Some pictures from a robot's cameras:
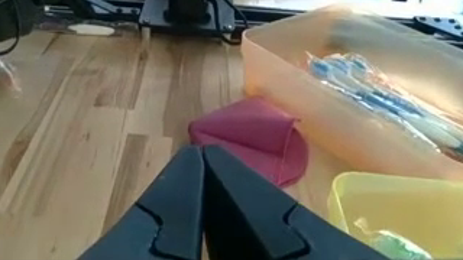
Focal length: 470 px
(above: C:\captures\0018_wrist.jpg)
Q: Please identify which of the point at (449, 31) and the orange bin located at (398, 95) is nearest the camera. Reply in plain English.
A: the orange bin located at (398, 95)
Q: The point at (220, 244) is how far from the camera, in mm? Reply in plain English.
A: Approximately 85 millimetres.
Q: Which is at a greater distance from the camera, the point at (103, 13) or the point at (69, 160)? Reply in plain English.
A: The point at (103, 13).
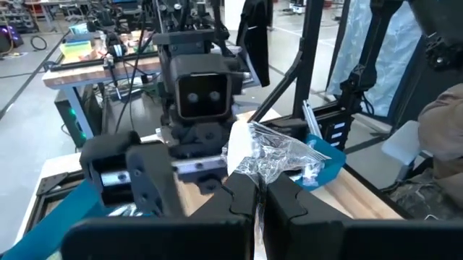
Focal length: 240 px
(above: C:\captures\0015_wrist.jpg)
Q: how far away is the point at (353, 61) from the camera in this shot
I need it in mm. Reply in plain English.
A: Roughly 2366 millimetres.
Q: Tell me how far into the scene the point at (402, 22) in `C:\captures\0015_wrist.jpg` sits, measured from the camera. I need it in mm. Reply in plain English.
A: Estimated at 1845 millimetres.
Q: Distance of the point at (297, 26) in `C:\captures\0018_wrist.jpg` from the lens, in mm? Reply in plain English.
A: The point at (297, 26) in `C:\captures\0018_wrist.jpg` sits about 565 millimetres away.
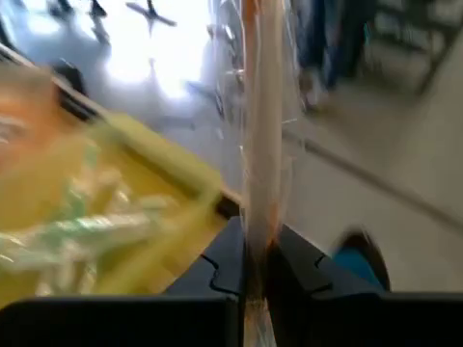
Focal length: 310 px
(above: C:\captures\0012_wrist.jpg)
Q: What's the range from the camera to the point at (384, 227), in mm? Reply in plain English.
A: Estimated at 1540 millimetres.
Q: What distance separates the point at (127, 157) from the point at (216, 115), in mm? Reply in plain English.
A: approx 1641 millimetres
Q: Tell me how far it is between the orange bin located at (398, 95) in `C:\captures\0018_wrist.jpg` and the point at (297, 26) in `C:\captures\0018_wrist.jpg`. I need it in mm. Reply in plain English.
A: approx 137 millimetres
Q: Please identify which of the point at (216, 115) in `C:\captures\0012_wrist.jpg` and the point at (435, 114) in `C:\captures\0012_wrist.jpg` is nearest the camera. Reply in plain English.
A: The point at (216, 115) in `C:\captures\0012_wrist.jpg` is closest.
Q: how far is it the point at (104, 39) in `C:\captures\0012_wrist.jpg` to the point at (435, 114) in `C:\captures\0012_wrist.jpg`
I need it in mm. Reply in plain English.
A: Roughly 2778 millimetres.
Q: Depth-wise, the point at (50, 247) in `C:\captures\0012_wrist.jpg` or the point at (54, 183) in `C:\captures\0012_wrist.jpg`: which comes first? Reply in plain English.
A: I'd say the point at (50, 247) in `C:\captures\0012_wrist.jpg`.
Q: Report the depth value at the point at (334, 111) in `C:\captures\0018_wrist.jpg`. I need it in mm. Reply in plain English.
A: Roughly 447 millimetres.
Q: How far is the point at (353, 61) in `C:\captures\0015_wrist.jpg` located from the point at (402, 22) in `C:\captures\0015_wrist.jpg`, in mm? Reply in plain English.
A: Best guess: 560 millimetres.
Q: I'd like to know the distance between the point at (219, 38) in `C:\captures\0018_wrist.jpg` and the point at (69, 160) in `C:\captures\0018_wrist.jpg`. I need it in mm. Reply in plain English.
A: Roughly 296 millimetres in a straight line.
